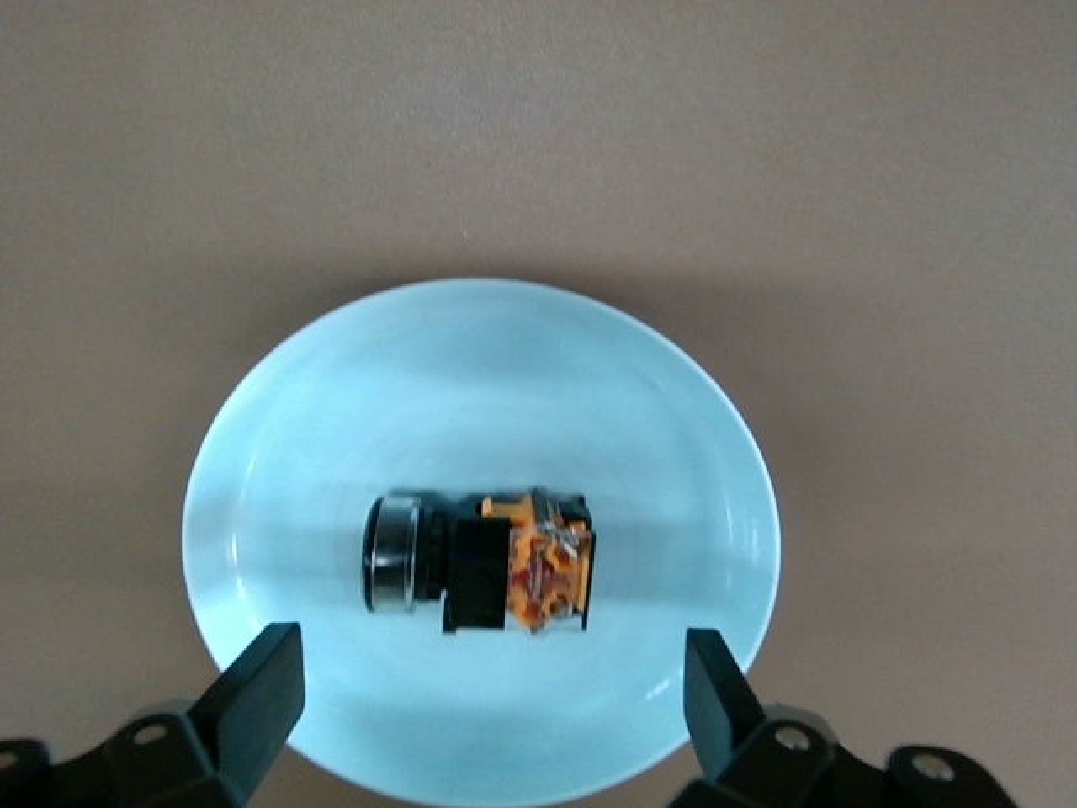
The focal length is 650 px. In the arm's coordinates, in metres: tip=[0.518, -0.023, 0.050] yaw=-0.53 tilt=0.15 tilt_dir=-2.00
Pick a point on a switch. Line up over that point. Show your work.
Switch: pixel (480, 564)
Going straight down, the gripper lands at: (502, 593)
Gap right in the image ≈ -0.006 m
Gap up in the image ≈ 0.009 m
Image right, in the arm's axes = (cos(yaw), sin(yaw)) = (cos(-0.53), sin(-0.53)) = (0.863, -0.506)
Image up, in the arm's axes = (-sin(yaw), cos(yaw)) = (0.506, 0.863)
Move = gap right * image right + gap up * image up = -0.006 * (0.863, -0.506) + 0.009 * (0.506, 0.863) = (-0.001, 0.011) m
New position = tip + move = (0.518, -0.023) + (-0.001, 0.011) = (0.517, -0.012) m
Length of the move = sqrt((-0.001)^2 + 0.011^2) = 0.011 m
Lined up before the move (within 0.02 m)? 0.011 < 0.02, so yes
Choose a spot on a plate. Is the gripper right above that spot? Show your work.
Plate: pixel (490, 406)
Going straight down, the gripper lands at: (502, 593)
Gap right in the image ≈ -0.004 m
Gap up in the image ≈ 0.048 m
Image right, in the arm's axes = (cos(yaw), sin(yaw)) = (cos(-0.53), sin(-0.53)) = (0.863, -0.506)
Image up, in the arm's axes = (-sin(yaw), cos(yaw)) = (0.506, 0.863)
Move = gap right * image right + gap up * image up = -0.004 * (0.863, -0.506) + 0.048 * (0.506, 0.863) = (0.021, 0.043) m
New position = tip + move = (0.518, -0.023) + (0.021, 0.043) = (0.539, 0.020) m
Length of the move = sqrt(0.021^2 + 0.043^2) = 0.048 m
Lined up (within 0.02 m)? 0.048 >= 0.02, so no
